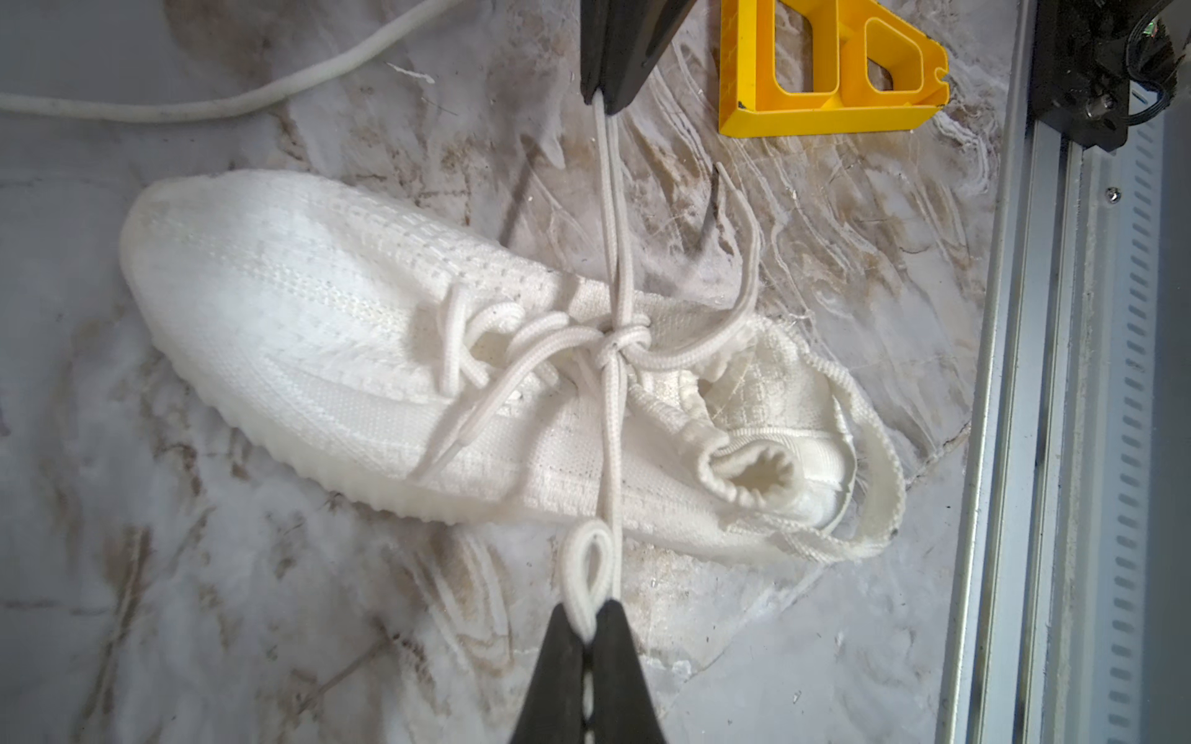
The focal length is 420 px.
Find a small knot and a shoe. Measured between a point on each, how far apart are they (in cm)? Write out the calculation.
Small knot: pixel (634, 334), depth ≈ 10.9 cm
Shoe: pixel (341, 318), depth ≈ 11.9 cm
Difference across the image ≈ 8.3 cm
Depth difference = 11.9 − 10.9 = 1.0 cm
Distance = √(difference across the image² + depth difference²) = √(8.3² + 1.0²) = 8.4 cm
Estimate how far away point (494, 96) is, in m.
0.174
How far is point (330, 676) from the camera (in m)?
0.138
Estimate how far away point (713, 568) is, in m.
0.176
